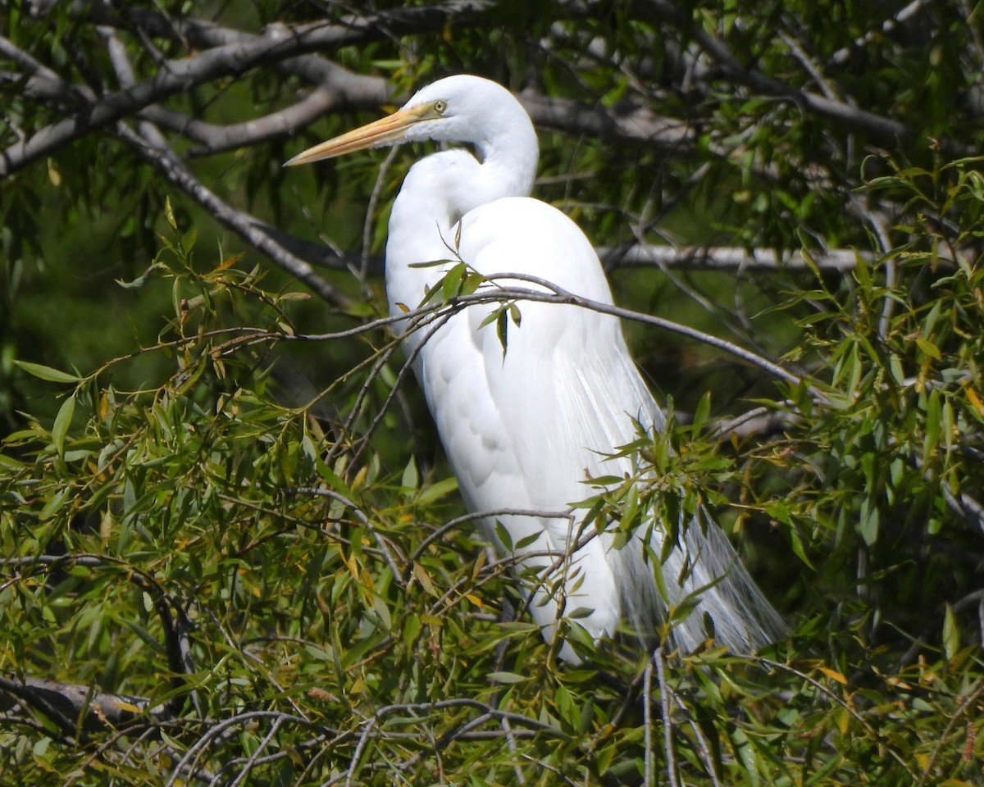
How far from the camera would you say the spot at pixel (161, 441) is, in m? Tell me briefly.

0.98 m from the camera.

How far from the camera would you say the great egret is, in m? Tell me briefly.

1.33 m from the camera.

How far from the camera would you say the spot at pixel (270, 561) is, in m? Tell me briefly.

1.04 m from the camera.

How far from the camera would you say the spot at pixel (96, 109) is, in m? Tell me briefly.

1.55 m from the camera.

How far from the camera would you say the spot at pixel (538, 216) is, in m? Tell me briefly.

1.40 m from the camera.

